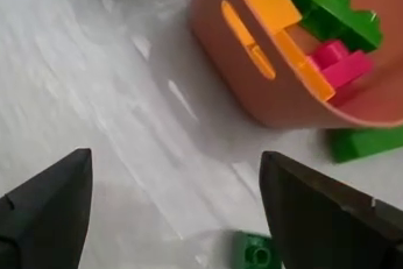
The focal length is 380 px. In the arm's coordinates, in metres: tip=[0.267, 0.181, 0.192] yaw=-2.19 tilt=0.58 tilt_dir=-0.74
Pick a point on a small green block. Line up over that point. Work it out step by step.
Small green block: pixel (254, 256)
Where the gripper would land: (140, 181)
Error right in the image ≈ 0.087 m
Error up in the image ≈ -0.056 m
Image right, in the arm's axes = (cos(yaw), sin(yaw)) = (cos(-2.19), sin(-2.19)) = (-0.580, -0.814)
Image up, in the arm's axes = (-sin(yaw), cos(yaw)) = (0.814, -0.580)
Move = error right · image right + error up · image up = 0.087 · (-0.580, -0.814) + (-0.056) · (0.814, -0.580) = (-0.096, -0.038) m
New position = tip + move = (0.267, 0.181) + (-0.096, -0.038) = (0.171, 0.143) m
Distance to move = √((-0.096)² + (-0.038)²) = 0.103 m
Already lined up (within 0.02 m)? 0.103 ≥ 0.02, so no
